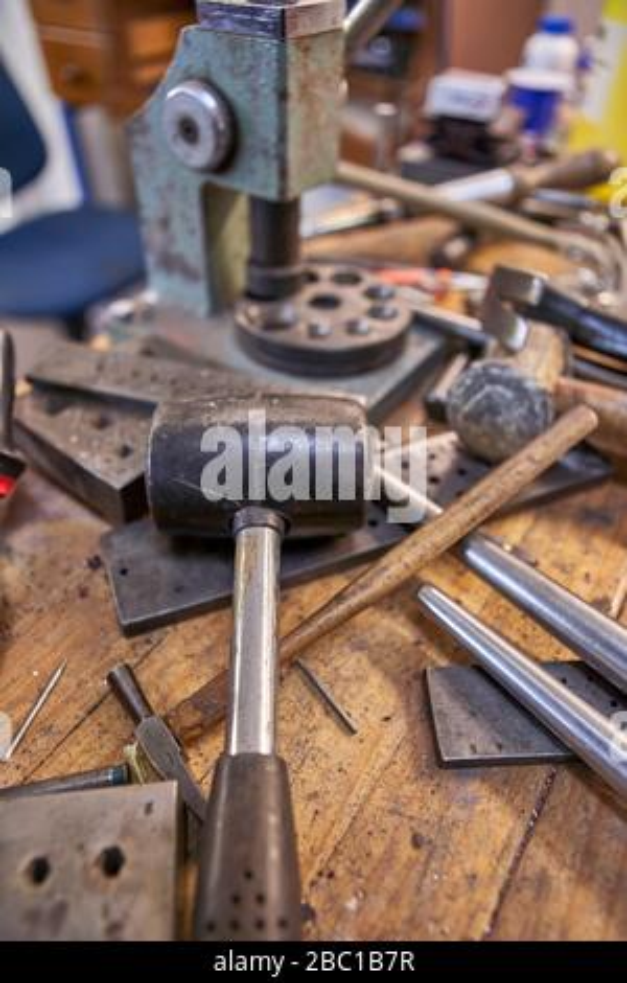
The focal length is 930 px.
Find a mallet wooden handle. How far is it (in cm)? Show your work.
Location: (406, 557)
Edge pixels: (176, 728), (594, 415)
Apparent size = sqrt((594 - 176)^2 + (728 - 415)^2) = 522 px
Physical size ≈ 24.7 cm
Distance from the camera = focal length * physical size / apparent size = 930 * 24.7 / 522 = 44.0 cm
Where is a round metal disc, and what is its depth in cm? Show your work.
Location: (327, 325)
Edge pixels: (239, 333), (410, 316)
Apparent size = sqrt((410 - 239)^2 + (333 - 316)^2) = 172 px
Physical size ≈ 10.4 cm
Distance from the camera = focal length * physical size / apparent size = 930 * 10.4 / 172 = 56.2 cm
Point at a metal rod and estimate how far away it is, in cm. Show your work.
Location: (253, 643)
Edge pixels: (249, 753), (260, 526)
Apparent size = sqrt((260 - 249)^2 + (753 - 526)^2) = 227 px
Physical size ≈ 9.3 cm
Distance from the camera = focal length * physical size / apparent size = 930 * 9.3 / 227 = 38.1 cm
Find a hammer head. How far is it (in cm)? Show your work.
Location: (260, 463)
Edge pixels: (147, 469), (370, 461)
Apparent size = sqrt((370 - 147)^2 + (469 - 461)^2) = 223 px
Physical size ≈ 10.5 cm
Distance from the camera = focal length * physical size / apparent size = 930 * 10.5 / 223 = 43.8 cm
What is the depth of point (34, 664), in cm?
42.5
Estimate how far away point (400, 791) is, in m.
0.379
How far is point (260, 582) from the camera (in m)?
0.404
